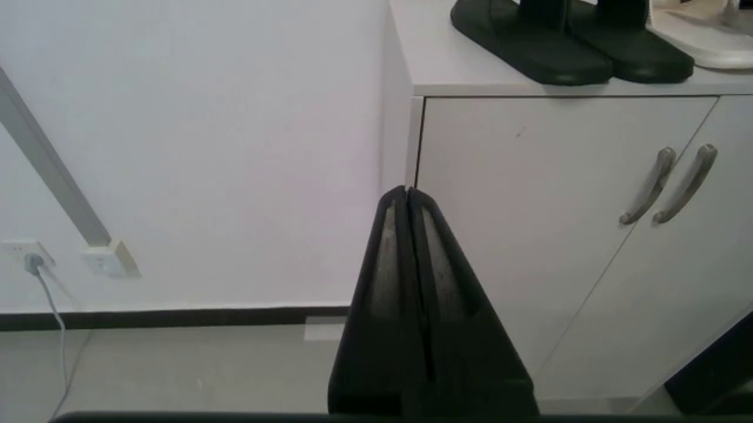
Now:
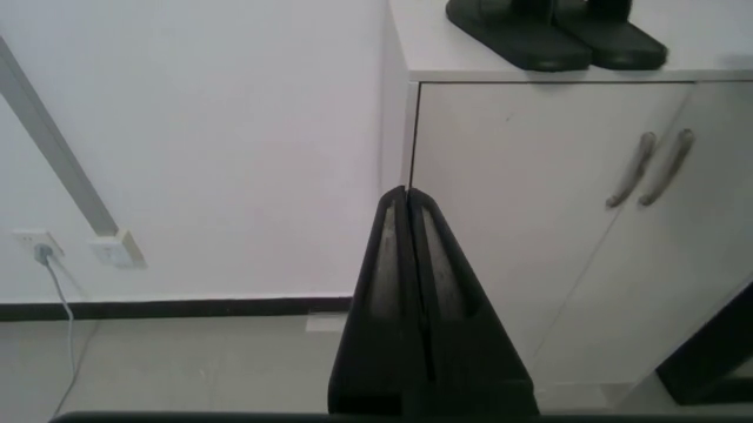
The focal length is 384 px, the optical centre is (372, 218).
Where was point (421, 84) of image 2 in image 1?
[426, 98]
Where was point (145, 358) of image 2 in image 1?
[139, 370]
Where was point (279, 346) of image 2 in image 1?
[277, 356]
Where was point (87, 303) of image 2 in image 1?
[79, 313]
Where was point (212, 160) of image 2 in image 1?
[207, 168]
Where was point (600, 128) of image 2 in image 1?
[617, 144]
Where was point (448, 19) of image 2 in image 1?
[453, 25]
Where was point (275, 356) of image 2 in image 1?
[273, 367]
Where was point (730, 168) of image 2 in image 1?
[752, 184]
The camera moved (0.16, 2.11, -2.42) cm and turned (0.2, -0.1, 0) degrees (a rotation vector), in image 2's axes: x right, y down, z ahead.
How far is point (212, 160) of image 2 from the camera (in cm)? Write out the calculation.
Same point in image 1: (207, 168)
Lens distortion: small
Without the rotation = (207, 168) rotated by (-0.2, 0.1, 0) degrees = (208, 169)
Disparity in y = 169 - 160 = 9 px, too small to triangulate
Depth ~ 72.0 cm
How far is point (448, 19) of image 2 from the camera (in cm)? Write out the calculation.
Same point in image 1: (453, 25)
Lens distortion: small
Without the rotation = (453, 25) rotated by (-0.2, 0.1, 0) degrees = (454, 27)
Disparity in y = 27 - 19 = 8 px, too small to triangulate
Depth ~ 42.9 cm
